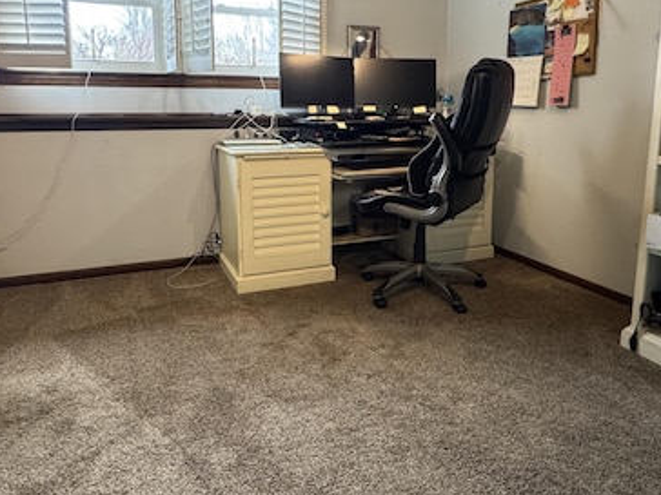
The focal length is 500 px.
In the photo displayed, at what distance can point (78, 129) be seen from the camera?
2.80 m

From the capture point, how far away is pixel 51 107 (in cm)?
276

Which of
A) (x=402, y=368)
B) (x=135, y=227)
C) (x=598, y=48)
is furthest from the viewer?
(x=135, y=227)

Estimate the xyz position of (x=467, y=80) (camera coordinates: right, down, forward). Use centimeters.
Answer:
(61, -74, 211)

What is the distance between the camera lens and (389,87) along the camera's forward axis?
124 inches

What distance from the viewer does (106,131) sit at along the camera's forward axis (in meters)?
2.85

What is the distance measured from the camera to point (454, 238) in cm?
313

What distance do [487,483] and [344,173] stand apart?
5.78ft

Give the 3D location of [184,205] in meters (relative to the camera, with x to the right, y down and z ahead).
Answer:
(-0.89, -0.27, 3.11)

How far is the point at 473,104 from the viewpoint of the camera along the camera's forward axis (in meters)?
2.10

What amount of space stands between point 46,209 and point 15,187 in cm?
19

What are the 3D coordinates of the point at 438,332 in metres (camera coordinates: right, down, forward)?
(0.49, 0.37, 2.29)

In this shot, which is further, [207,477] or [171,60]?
[171,60]

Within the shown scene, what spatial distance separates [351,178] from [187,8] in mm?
1334

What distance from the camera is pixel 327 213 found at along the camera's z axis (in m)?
2.78

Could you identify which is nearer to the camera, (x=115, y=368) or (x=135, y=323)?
(x=115, y=368)

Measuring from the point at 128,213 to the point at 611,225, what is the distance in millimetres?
2702

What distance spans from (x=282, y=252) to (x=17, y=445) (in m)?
1.43

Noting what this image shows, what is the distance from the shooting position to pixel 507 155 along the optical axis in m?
3.16

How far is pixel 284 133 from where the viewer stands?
10.2 feet

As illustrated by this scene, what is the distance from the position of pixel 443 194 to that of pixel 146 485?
63.3 inches

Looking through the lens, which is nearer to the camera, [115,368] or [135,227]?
[115,368]

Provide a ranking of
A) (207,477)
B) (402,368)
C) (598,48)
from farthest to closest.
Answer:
(598,48), (402,368), (207,477)
